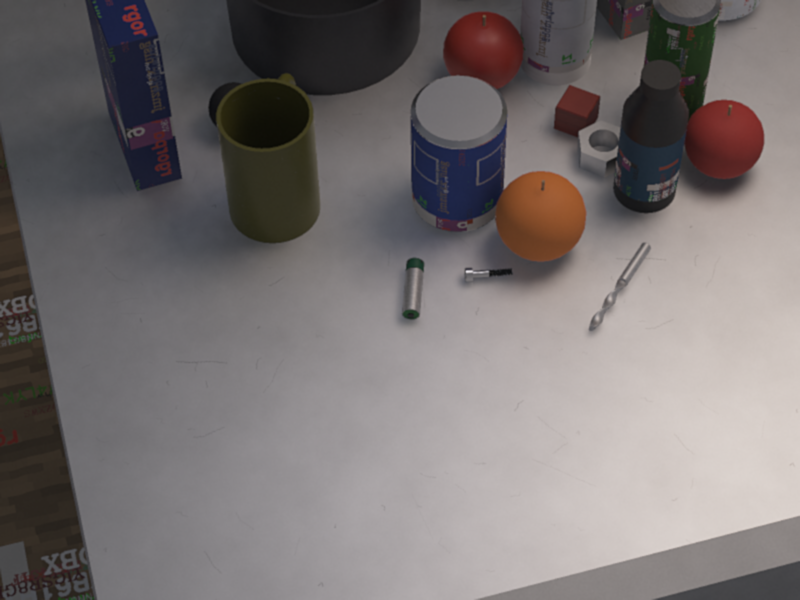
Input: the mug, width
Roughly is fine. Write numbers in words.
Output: seven centimetres
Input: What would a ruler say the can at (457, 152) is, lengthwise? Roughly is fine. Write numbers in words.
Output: thirteen centimetres
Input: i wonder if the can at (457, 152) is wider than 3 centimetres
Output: yep
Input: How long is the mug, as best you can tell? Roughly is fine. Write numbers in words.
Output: thirteen centimetres
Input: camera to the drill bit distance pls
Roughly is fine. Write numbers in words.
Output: one hundred forty-five centimetres
